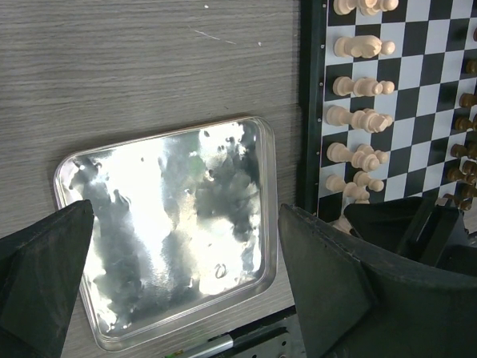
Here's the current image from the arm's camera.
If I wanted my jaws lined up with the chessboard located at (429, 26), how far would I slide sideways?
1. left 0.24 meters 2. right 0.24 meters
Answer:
2
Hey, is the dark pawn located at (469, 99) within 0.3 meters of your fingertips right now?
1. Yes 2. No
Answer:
2
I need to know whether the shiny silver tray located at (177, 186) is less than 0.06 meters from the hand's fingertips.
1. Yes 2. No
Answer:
2
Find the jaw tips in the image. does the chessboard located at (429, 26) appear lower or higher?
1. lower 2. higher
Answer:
2
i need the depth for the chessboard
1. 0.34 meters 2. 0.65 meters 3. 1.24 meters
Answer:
1
